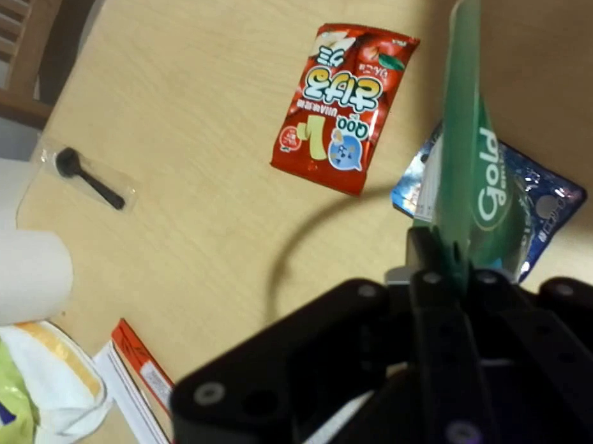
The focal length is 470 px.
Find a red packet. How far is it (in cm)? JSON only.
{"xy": [345, 110], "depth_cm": 40.5}
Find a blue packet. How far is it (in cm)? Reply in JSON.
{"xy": [546, 185], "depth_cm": 34.2}
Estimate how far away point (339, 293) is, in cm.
12.0
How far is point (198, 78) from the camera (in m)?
0.51
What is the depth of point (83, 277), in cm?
53.6
